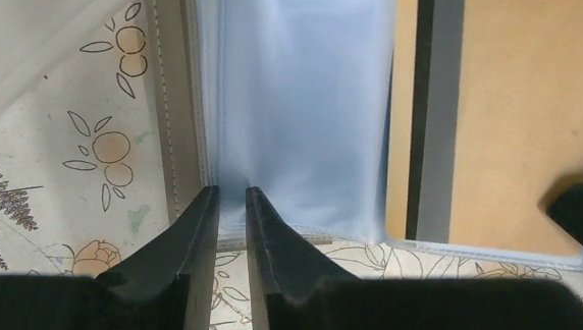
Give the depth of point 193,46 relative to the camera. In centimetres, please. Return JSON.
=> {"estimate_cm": 13.9}
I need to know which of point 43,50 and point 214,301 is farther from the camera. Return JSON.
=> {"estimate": "point 214,301"}
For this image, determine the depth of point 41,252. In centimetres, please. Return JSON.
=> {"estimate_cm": 14.9}
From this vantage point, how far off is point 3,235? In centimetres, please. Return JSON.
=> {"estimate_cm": 14.5}
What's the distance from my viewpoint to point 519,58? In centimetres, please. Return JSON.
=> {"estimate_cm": 13.0}
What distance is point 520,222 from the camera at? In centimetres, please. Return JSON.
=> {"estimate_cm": 13.7}
